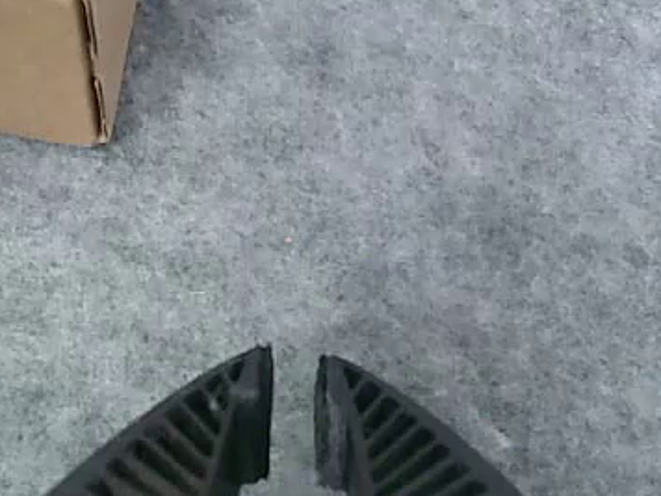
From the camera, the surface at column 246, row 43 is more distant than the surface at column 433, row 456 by 86 mm.
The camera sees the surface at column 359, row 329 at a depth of 179 mm.
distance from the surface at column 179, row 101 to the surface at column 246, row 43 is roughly 22 mm
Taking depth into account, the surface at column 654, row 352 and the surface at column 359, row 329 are 68 mm apart.
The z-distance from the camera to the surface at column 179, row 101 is 192 mm.
